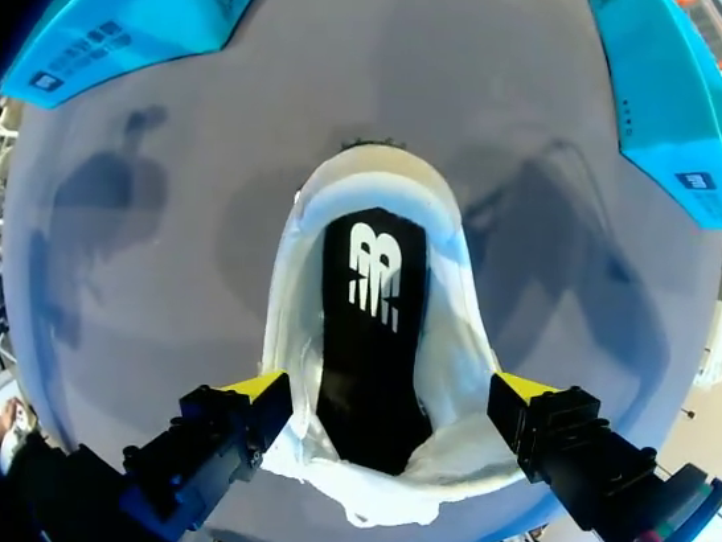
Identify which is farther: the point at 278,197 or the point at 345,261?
the point at 278,197

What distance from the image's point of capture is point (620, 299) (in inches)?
8.29

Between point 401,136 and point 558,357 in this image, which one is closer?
point 401,136

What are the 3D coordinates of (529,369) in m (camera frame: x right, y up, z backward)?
(0.156, -0.093, -0.214)

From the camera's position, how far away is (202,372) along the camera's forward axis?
0.657 feet

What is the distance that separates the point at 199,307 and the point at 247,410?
147mm

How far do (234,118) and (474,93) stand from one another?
0.187 m

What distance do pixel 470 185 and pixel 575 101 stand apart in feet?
0.558

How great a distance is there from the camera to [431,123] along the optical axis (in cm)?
18.0

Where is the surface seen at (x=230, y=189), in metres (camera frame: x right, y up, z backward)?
(-0.096, 0.059, -0.181)

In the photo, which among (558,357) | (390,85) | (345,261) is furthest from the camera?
(558,357)

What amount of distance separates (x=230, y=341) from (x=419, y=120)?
0.219 meters

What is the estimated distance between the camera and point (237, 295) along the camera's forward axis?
0.632 feet

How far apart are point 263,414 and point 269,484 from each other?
0.761ft

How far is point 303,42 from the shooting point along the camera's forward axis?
0.164m

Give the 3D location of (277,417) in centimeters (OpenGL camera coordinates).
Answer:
(-3.5, -5.7, -9.6)

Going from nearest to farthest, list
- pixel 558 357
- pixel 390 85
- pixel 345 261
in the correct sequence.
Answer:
pixel 345 261 → pixel 390 85 → pixel 558 357

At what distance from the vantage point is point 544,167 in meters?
0.187

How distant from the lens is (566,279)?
0.203 m

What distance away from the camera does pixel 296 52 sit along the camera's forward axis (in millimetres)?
166

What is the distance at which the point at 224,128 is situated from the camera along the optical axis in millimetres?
174

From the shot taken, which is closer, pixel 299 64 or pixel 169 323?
pixel 299 64

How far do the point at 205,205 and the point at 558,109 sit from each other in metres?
0.315
